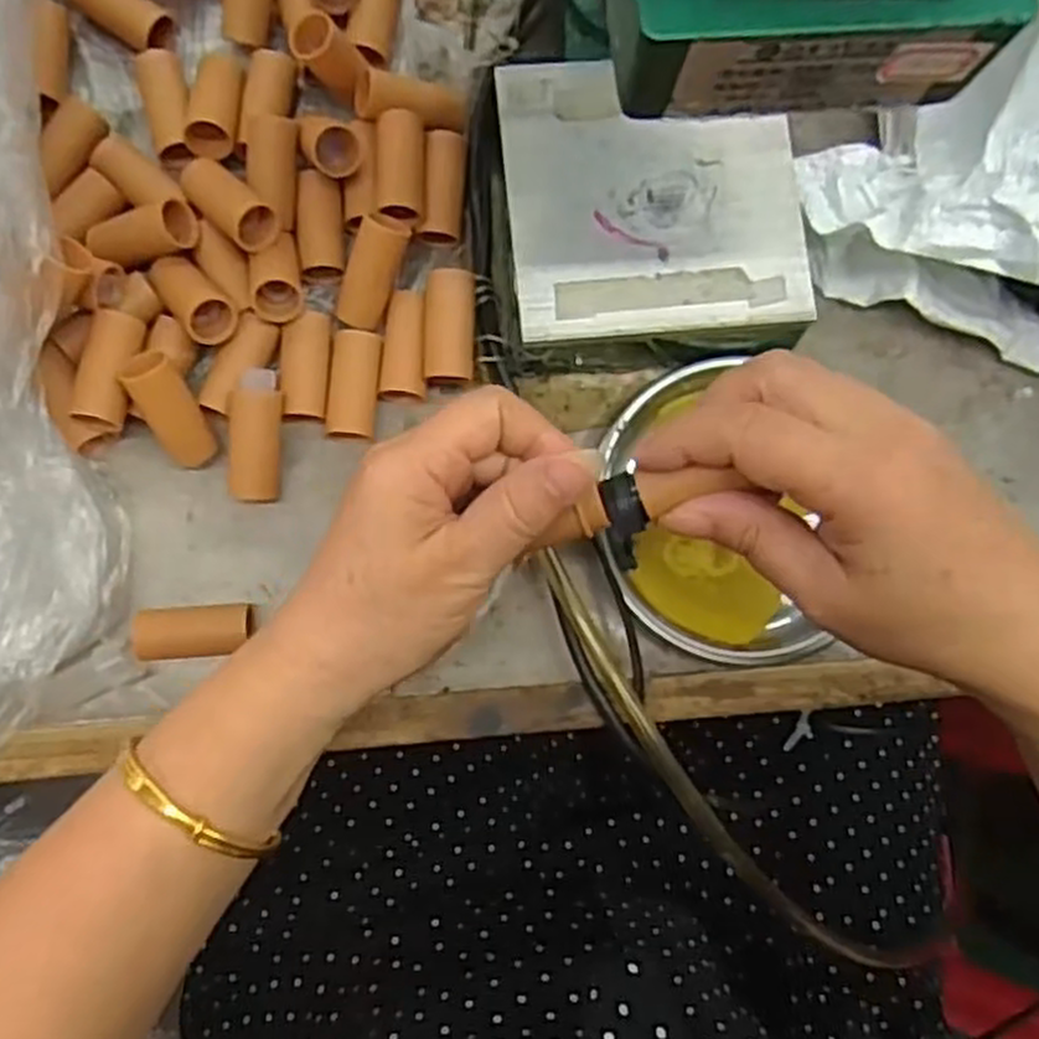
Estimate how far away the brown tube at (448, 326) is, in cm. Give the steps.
Opposite edges: (448, 268), (448, 384)
True size: about 5.0 cm
Apparent size = 384 - 268 = 116 px
Focal length: about 900 px
Depth = focal length * true size / apparent size = 900 * 5.0 / 116 = 38.8 cm
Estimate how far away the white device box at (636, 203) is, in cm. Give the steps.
Opposite edges: (506, 205), (800, 205)
True size: about 12.7 cm
Apparent size = 800 - 506 = 294 px
Depth = focal length * true size / apparent size = 900 * 12.7 / 294 = 38.9 cm
